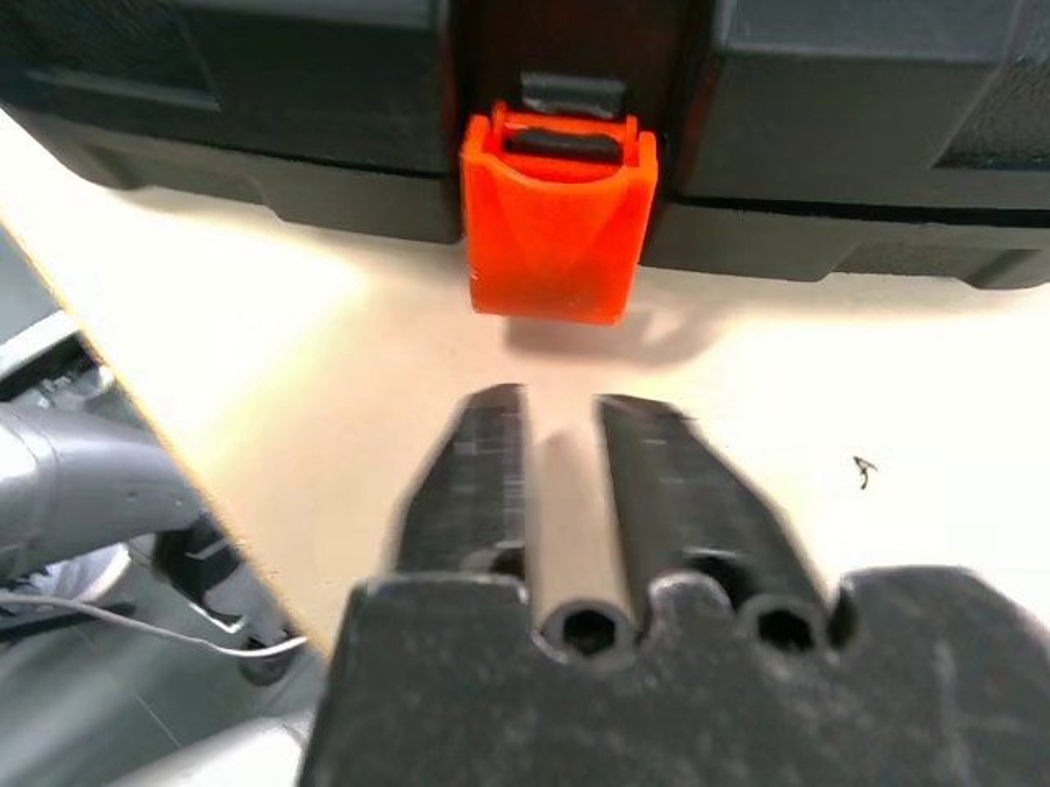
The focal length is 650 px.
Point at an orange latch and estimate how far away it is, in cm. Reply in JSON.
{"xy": [560, 189], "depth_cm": 8.8}
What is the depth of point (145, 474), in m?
0.41
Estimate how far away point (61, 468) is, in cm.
35.0
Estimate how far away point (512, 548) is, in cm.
6.6
